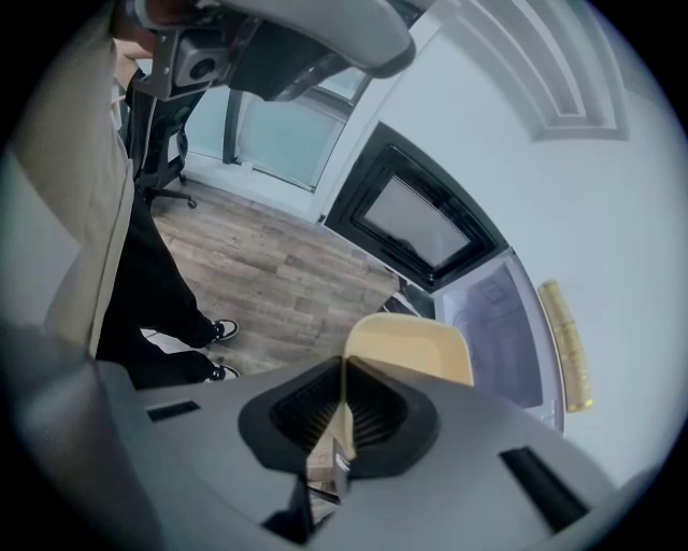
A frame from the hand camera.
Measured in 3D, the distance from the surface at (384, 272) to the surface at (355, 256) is 0.292 metres.
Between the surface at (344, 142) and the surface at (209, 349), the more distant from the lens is the surface at (344, 142).
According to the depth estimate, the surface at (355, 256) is 1.319 metres from the camera.
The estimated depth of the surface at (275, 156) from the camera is 1.134 metres.
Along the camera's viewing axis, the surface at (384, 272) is 1.373 metres out.
